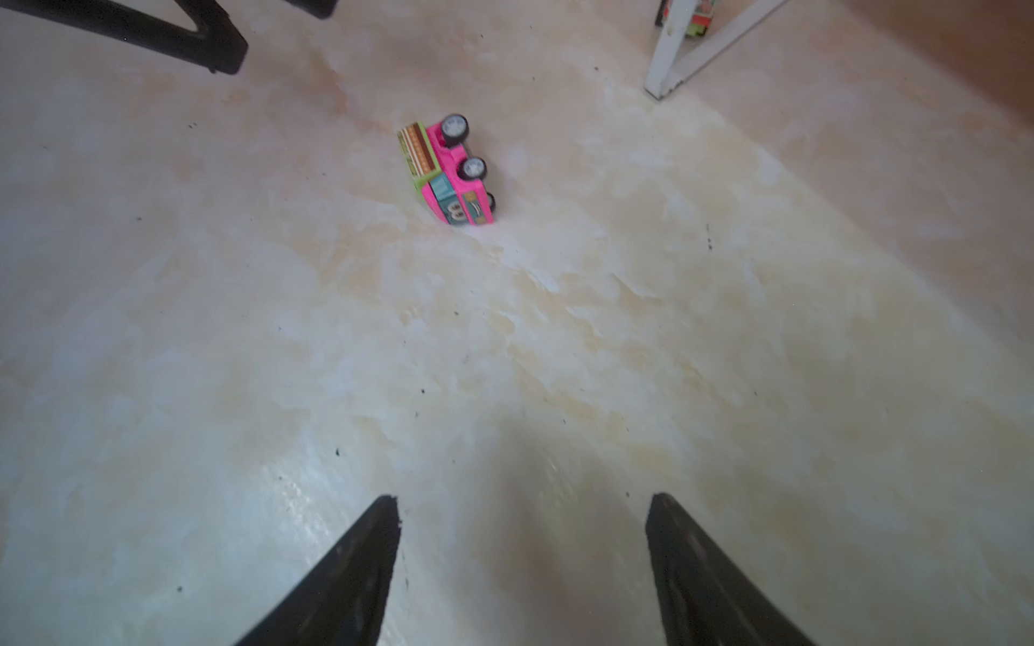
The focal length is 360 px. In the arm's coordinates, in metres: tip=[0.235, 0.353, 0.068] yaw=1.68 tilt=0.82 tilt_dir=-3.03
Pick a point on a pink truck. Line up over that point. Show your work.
Pink truck: pixel (447, 174)
Going straight down, the gripper lands at: (519, 491)
Offset right in the picture: about -0.032 m
Offset up in the picture: about 0.123 m
Picture right, in the arm's axes = (cos(yaw), sin(yaw)) = (cos(1.68), sin(1.68)) = (-0.109, 0.994)
Picture up, in the arm's axes = (-sin(yaw), cos(yaw)) = (-0.994, -0.109)
Move = offset right * picture right + offset up * picture up = -0.032 * (-0.109, 0.994) + 0.123 * (-0.994, -0.109) = (-0.119, -0.045) m
Goal = tip + move = (0.235, 0.353) + (-0.119, -0.045) = (0.116, 0.308) m
Distance to move = sqrt((-0.119)^2 + (-0.045)^2) = 0.127 m
Lined up to begin with (within 0.02 m)? 0.127 >= 0.02, so no
